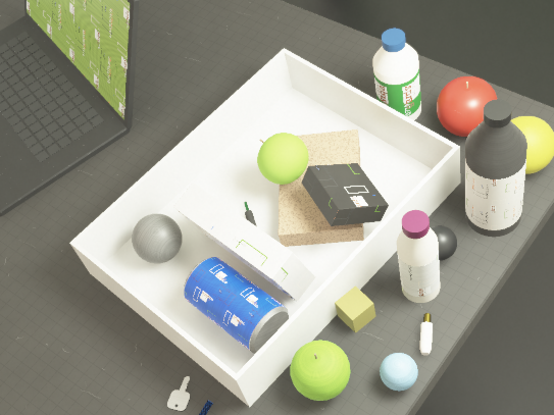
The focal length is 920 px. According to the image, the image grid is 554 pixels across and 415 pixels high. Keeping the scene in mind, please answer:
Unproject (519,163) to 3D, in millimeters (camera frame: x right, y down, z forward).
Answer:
(272, -49, 1038)

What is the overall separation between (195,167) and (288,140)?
16.4 centimetres

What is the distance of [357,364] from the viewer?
3.532 ft

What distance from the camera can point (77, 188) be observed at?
4.288ft

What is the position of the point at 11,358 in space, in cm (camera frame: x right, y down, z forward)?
(-33.6, 19.1, 116.3)

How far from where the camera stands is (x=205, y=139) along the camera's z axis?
125.0 cm

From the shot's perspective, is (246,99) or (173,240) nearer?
(173,240)

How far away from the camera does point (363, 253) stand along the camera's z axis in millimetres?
1088

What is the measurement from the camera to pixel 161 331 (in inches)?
44.78

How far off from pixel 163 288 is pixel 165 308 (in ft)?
0.101

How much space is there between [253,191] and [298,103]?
0.160 meters

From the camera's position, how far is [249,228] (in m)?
1.092

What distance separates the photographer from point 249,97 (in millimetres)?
1276

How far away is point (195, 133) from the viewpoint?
122.7cm

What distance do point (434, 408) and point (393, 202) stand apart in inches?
28.58

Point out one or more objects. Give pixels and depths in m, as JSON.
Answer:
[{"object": "box", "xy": [344, 194], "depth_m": 1.114}, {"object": "can", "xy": [234, 303], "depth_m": 1.074}]
